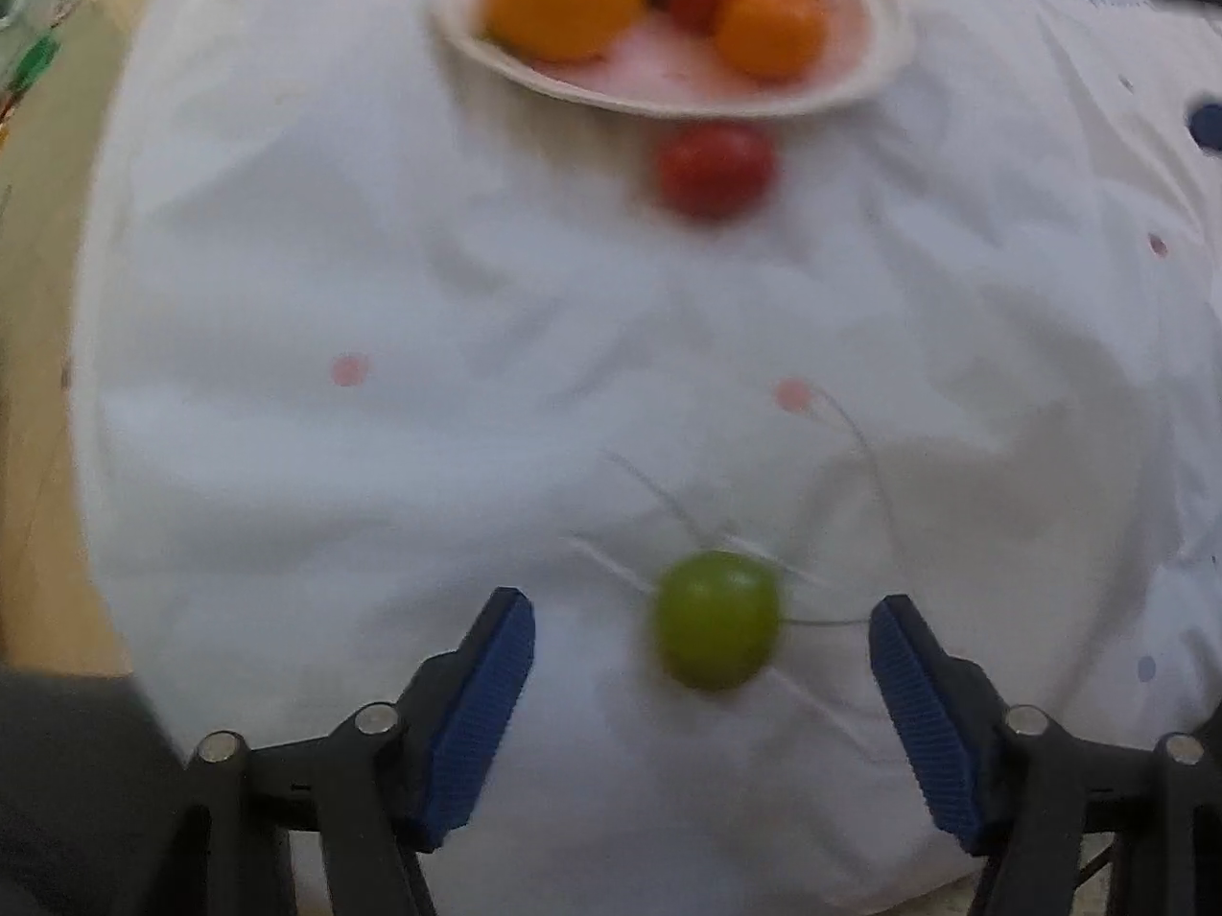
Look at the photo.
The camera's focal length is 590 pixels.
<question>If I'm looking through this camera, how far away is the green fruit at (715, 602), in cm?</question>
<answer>roughly 12.5 centimeters</answer>
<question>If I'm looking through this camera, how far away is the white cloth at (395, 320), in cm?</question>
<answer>roughly 15.2 centimeters</answer>
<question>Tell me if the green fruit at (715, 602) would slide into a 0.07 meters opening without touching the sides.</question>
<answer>yes</answer>
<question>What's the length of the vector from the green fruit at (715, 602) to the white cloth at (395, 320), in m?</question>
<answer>roughly 0.119 meters</answer>
